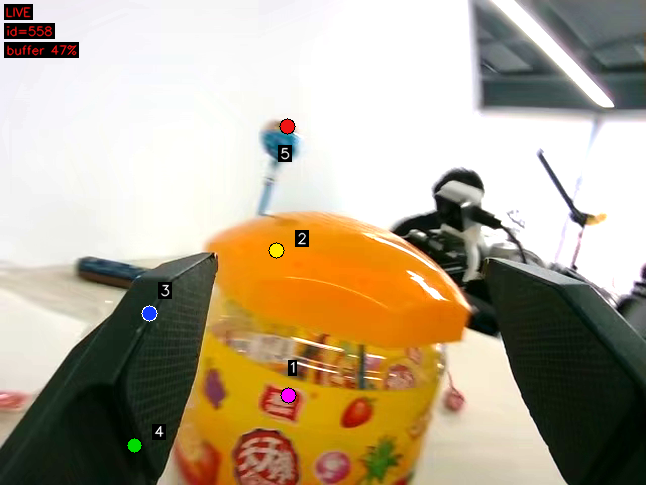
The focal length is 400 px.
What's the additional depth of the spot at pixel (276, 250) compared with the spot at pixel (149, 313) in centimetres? Close to 10.4 cm.
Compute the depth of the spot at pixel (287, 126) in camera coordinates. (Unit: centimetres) 26.9 cm from the camera.
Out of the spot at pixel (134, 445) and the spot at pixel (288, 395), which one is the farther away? The spot at pixel (288, 395), I'd say.
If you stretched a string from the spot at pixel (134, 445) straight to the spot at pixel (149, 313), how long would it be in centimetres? Roughly 2.0 cm in a straight line.
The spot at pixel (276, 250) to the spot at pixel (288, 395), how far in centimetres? roughly 6.0 cm
